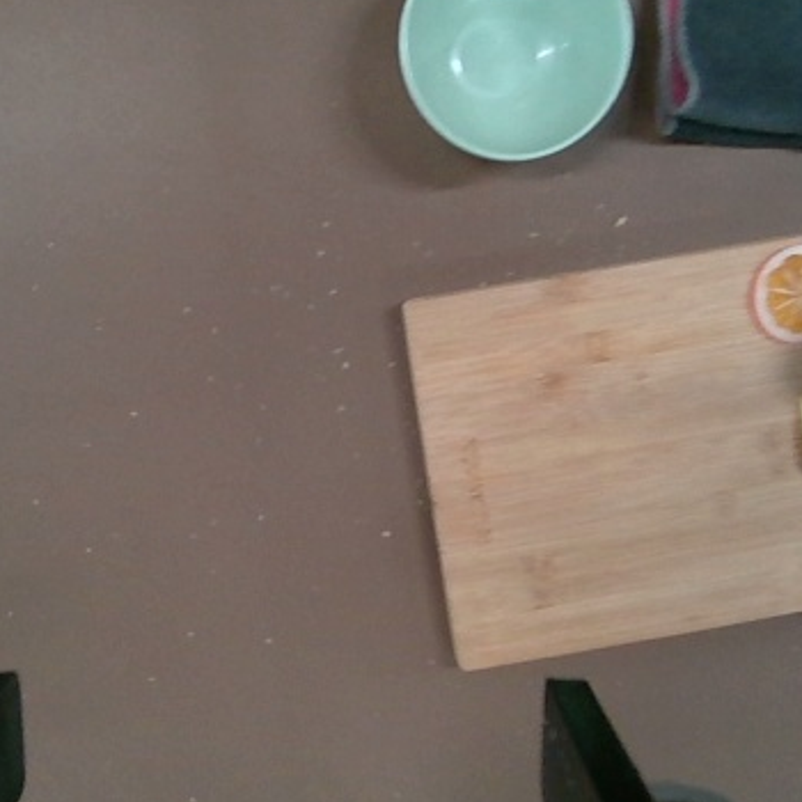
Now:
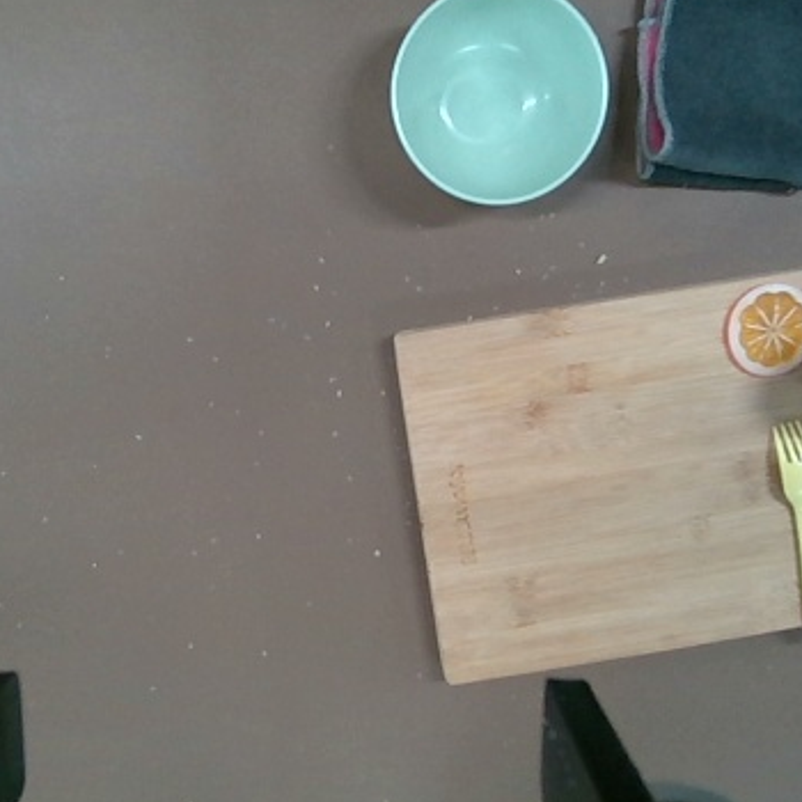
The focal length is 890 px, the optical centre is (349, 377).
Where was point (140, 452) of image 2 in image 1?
[136, 430]
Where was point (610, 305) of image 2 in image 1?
[631, 269]
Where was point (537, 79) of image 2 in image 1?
[554, 27]
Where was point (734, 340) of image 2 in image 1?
[760, 305]
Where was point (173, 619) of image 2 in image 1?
[171, 606]
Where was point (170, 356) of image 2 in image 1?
[166, 327]
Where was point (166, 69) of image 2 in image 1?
[159, 21]
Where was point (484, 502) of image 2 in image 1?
[499, 479]
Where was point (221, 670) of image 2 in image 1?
[222, 659]
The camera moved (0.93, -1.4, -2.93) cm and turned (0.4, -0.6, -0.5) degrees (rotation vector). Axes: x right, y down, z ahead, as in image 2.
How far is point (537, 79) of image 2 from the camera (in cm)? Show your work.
In image 1: (554, 27)
Lens distortion: small
Corrected for the turn = (554, 27) rotated by (-0.4, 0.6, 0.5) degrees = (566, 35)
Shift in y = 35 - 79 = -44 px
Pixels from centre = 35 - 377 = -342 px
Depth = (focal length * move down - pixels from centre * move ahead) / shift = (890 * (-1.4) - (-342) * (-2.93)) / (-44) = (-1246 - 1002.06) / (-44) = -2248.06 / (-44) = 51.1 cm
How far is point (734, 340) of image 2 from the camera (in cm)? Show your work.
In image 1: (760, 305)
Lens distortion: small
Corrected for the turn = (760, 305) rotated by (-0.4, 0.6, 0.5) degrees = (772, 315)
Shift in x = 772 - 734 = 38 px
Pixels from centre = 772 - 349 = 423 px
Depth = (focal length * move right - pixels from centre * move ahead) / shift = (890 * 0.93 - 423 * (-2.93)) / 38 = (827.7 - (-1239.39)) / 38 = 2067.09 / 38 = 54.4 cm
